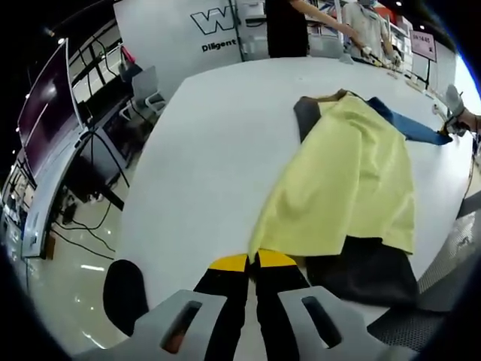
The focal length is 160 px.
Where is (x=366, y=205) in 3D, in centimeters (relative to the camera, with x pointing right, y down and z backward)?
(13.4, 2.7, -13.7)

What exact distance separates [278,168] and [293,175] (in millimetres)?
39

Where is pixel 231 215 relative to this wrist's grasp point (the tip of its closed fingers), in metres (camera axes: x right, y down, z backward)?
(-0.012, -0.011, -0.053)

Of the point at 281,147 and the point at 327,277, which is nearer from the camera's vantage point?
the point at 327,277

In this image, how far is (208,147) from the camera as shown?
0.874 feet

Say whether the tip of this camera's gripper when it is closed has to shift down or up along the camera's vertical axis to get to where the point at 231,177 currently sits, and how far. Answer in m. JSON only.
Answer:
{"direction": "up", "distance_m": 0.054}

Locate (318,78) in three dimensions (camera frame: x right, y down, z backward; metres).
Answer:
(0.265, -0.365, -0.444)

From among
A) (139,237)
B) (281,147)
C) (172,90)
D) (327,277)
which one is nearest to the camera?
(327,277)

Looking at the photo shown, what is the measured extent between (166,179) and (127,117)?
2.007 metres

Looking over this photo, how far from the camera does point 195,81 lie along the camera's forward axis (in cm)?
67.0

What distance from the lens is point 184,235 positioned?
170mm

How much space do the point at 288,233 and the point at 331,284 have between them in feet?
0.222

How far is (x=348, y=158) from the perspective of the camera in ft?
0.582

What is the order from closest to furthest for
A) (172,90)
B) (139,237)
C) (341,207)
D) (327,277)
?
(327,277) → (341,207) → (139,237) → (172,90)

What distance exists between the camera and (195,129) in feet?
1.043

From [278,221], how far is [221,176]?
0.354 ft

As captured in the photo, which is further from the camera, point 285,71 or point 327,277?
point 285,71

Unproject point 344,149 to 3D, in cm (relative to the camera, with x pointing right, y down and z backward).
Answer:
(14.0, -4.3, -18.8)

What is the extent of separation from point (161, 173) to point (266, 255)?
0.746 feet

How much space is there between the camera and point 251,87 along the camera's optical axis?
1.424ft

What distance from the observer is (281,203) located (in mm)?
151

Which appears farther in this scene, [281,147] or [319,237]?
[281,147]

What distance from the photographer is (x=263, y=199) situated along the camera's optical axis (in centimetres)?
18.3

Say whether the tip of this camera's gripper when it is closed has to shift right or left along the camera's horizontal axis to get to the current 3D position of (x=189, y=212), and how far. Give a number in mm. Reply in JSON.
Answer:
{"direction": "left", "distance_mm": 66}

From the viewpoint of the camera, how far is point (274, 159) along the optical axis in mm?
221

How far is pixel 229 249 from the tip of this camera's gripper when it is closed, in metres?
0.037

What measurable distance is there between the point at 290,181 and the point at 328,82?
47.7 centimetres
